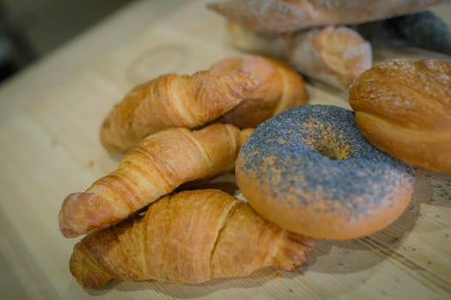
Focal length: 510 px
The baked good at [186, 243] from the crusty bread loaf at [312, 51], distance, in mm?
199 mm
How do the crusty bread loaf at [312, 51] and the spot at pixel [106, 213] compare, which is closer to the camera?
the spot at pixel [106, 213]
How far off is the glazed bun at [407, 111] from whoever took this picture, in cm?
30.6 cm
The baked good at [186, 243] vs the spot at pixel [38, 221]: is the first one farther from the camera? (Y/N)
N
